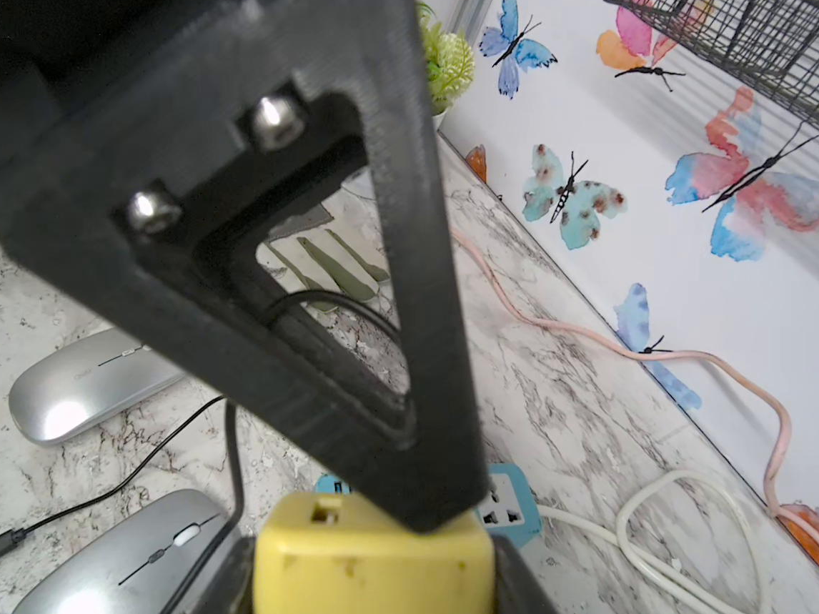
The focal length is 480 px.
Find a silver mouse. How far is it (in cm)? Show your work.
Location: (101, 374)
Opposite edges: (71, 343), (109, 416)
Size in the image = √((109 - 71)² + (416 - 343)²) = 82 px
True size ≈ 5.5 cm
Depth = focal length · true size / size in the image = 480 · 5.5 / 82 = 32.2 cm
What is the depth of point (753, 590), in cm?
38.4
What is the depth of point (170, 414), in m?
0.34
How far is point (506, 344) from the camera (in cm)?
48.4
